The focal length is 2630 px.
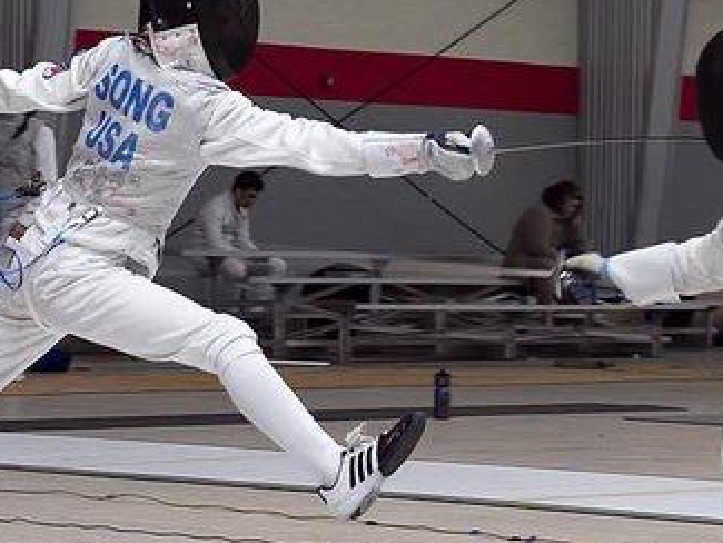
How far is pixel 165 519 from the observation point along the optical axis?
816 cm

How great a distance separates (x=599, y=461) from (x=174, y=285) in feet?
29.0

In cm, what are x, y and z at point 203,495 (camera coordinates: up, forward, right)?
(-76, 894, -54)

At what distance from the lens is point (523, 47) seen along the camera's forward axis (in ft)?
70.5

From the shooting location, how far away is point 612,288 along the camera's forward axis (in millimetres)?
5701

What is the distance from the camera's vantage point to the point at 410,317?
61.2 feet

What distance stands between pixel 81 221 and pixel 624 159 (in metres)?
15.0

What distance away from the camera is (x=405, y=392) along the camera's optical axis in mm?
15219

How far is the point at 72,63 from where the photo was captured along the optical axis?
6763 millimetres

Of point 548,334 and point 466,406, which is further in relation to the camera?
point 548,334

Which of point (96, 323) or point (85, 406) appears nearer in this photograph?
point (96, 323)

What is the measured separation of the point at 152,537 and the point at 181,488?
58.0 inches

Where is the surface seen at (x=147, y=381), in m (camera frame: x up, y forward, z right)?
(-0.66, 15.72, -1.28)

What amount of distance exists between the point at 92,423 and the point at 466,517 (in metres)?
4.08

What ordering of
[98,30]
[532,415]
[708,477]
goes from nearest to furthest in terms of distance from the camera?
[708,477] → [532,415] → [98,30]

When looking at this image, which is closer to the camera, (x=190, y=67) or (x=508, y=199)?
(x=190, y=67)

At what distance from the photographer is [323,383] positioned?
51.5 ft

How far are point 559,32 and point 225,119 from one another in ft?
50.6

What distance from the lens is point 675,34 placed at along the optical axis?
2123cm

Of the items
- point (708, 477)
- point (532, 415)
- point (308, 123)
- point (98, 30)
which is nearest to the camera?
point (308, 123)

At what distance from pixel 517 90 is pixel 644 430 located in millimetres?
9280

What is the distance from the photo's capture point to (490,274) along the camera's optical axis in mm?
18917

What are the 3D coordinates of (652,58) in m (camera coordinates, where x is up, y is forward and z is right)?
(1.71, 21.20, 2.35)
